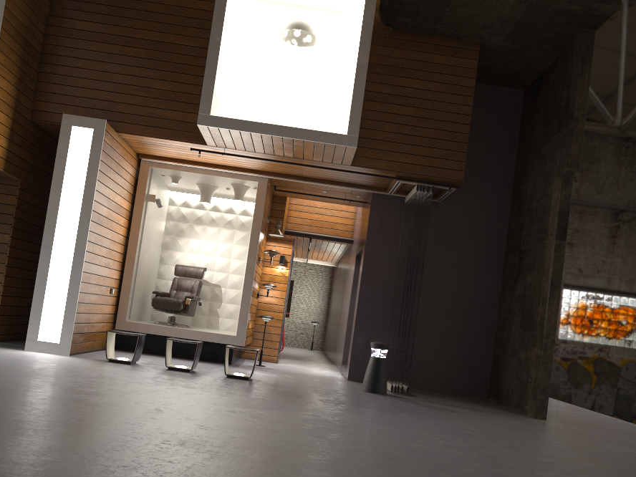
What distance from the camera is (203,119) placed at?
7963mm

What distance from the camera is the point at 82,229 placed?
8.18 m

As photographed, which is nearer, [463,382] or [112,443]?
[112,443]

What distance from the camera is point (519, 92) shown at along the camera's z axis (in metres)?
10.6

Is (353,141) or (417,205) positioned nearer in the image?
(353,141)

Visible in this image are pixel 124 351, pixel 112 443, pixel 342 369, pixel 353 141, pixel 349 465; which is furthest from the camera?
pixel 342 369

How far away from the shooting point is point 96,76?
8.95 metres

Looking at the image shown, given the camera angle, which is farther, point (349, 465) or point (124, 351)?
point (124, 351)

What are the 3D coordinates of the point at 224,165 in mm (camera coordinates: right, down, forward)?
(-1453, -1125, 9973)

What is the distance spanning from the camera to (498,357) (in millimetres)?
9741

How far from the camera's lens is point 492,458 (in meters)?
4.73

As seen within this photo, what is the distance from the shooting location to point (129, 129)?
8.87m

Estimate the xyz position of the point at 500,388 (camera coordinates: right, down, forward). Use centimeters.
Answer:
(276, 226, 942)

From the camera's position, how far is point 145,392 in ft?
18.8

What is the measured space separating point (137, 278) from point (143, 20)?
388cm

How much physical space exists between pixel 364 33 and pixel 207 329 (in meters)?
5.71

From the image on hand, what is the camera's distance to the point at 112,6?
29.8 ft

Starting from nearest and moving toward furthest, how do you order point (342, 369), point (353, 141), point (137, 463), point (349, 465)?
point (137, 463), point (349, 465), point (353, 141), point (342, 369)

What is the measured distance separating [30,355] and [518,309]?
6593 millimetres

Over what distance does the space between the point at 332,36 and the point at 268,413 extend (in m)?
6.46

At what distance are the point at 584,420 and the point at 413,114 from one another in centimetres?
489

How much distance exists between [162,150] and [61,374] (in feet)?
13.9

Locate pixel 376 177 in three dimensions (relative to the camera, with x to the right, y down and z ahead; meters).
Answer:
(0.86, -0.88, 9.41)
